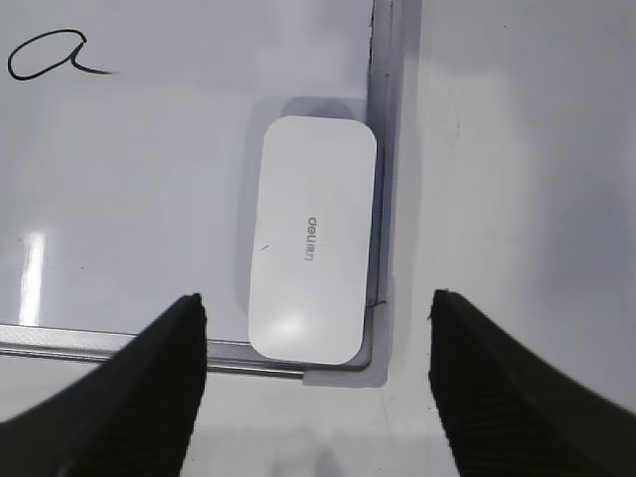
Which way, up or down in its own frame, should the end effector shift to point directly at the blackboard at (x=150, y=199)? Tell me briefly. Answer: Shift down.
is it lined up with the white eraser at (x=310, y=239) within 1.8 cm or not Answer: no
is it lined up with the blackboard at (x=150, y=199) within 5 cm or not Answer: no
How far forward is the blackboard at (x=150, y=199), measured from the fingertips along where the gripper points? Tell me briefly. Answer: About 18.1 cm.
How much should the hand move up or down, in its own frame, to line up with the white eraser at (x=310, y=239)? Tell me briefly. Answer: You'd move 4.3 cm down.
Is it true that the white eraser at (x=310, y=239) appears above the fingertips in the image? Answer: Yes.
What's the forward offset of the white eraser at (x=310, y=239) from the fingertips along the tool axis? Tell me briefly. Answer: 13.2 cm along the approach axis.
